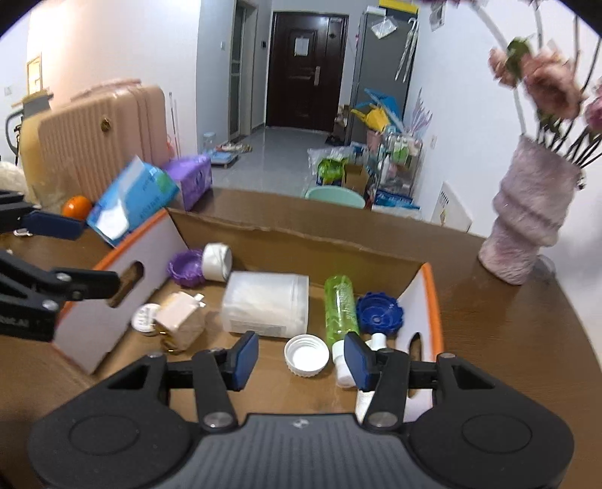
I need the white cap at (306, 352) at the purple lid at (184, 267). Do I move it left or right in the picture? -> left
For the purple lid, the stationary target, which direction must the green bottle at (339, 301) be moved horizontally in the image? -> left
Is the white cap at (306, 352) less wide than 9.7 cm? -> yes
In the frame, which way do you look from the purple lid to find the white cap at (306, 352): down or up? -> down
